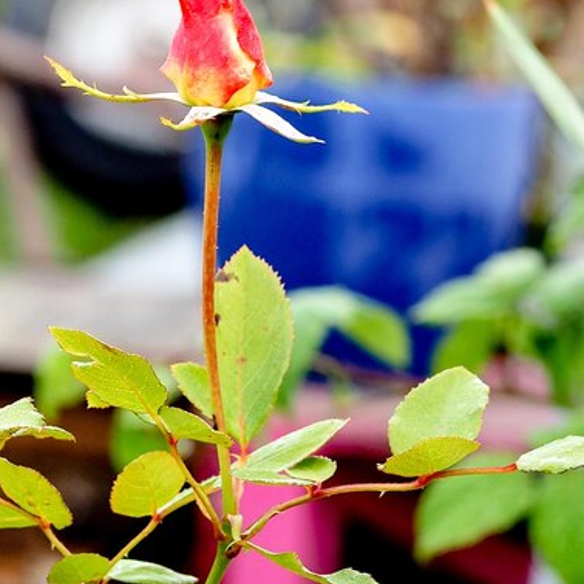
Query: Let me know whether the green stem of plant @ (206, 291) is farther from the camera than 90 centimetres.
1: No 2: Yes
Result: 1
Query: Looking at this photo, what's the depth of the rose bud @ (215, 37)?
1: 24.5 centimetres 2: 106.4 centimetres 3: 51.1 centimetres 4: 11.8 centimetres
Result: 3
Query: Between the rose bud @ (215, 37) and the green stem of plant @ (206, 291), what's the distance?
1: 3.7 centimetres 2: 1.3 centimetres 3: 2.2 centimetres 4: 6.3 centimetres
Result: 4
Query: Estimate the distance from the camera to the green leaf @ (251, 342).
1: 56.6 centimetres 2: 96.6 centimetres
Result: 1
